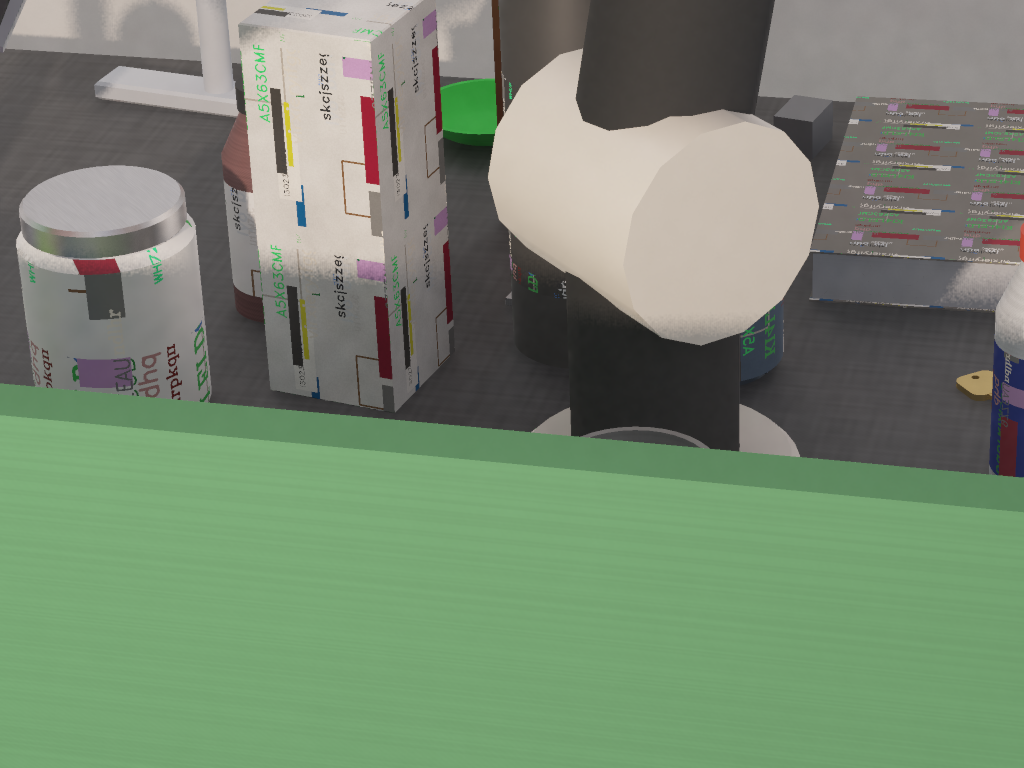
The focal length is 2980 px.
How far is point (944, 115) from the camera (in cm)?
170.9
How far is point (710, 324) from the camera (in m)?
1.278
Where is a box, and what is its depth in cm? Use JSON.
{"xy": [349, 196], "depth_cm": 143.4}
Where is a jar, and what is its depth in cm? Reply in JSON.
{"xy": [113, 285], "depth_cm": 142.0}
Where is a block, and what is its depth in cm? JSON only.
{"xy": [807, 123], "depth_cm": 172.4}
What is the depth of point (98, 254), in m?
1.415
